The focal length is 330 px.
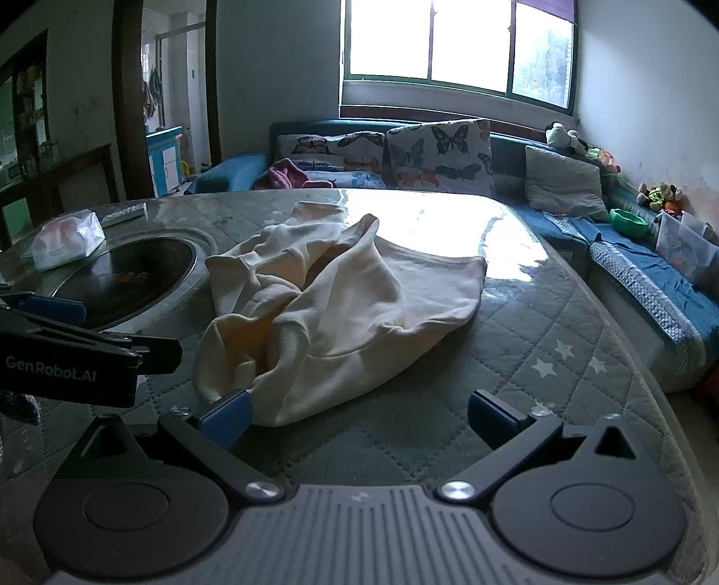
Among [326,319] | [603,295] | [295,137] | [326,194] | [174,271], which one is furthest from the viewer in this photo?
[295,137]

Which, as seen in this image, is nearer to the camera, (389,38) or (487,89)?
(389,38)

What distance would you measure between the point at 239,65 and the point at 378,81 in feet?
3.56

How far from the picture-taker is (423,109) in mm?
2089

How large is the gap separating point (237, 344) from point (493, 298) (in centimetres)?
25.3

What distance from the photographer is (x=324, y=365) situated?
21.7cm

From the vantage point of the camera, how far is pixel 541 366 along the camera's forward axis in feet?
0.80

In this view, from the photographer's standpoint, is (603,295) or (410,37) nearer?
(603,295)

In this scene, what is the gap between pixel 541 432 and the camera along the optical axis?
74mm

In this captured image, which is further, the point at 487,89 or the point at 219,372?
the point at 487,89

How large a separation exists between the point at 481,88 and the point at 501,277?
106.78 inches

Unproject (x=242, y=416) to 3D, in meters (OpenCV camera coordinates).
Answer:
(-0.042, 0.037, 0.110)

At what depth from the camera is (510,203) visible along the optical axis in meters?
1.70

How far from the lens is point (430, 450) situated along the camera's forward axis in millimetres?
188

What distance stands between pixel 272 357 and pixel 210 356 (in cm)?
3.5

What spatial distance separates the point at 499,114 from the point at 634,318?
1987mm

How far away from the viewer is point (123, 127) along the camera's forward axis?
1.65 m

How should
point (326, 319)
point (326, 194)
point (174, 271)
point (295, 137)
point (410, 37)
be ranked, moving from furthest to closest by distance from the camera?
point (410, 37) → point (295, 137) → point (326, 194) → point (174, 271) → point (326, 319)

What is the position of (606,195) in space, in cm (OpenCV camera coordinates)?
(169.0, -80.1, 172.2)

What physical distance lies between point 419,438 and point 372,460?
0.03m

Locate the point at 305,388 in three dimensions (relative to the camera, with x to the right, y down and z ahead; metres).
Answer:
(-0.034, 0.047, 0.204)

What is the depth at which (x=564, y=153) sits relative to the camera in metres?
1.71

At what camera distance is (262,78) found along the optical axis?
5.234 feet
